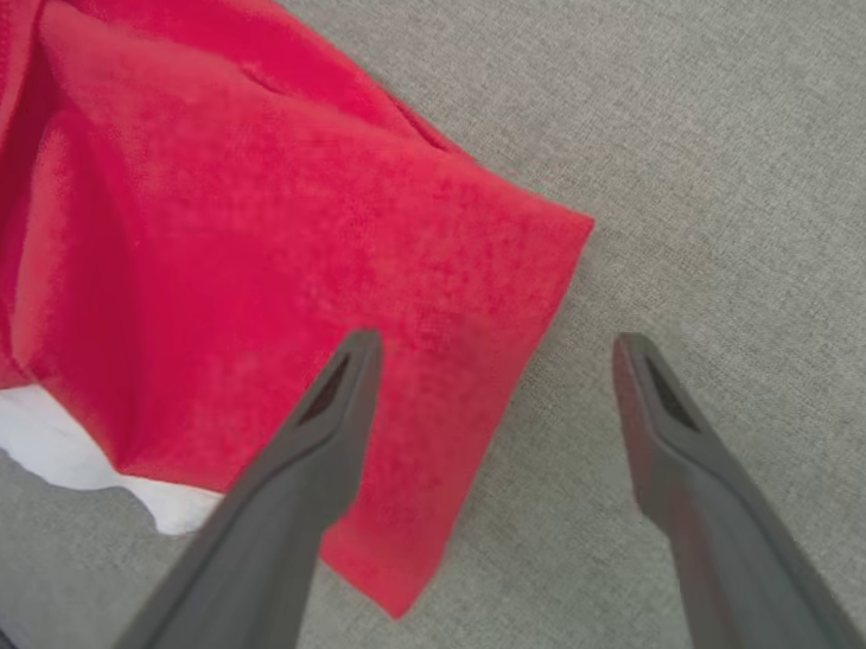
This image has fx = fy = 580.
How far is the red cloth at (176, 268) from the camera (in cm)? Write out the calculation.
Real size ~ 12.4 cm
Opposite edges: (72, 414), (334, 49)
Size in the image = sqrt((334 - 72)**2 + (414 - 49)**2) = 449 px
Depth = focal length * real size / size in the image = 580 * 12.4 / 449 = 16.0 cm
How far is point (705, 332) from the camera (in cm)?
19.0
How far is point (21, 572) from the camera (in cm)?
18.8
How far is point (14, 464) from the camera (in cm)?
19.5
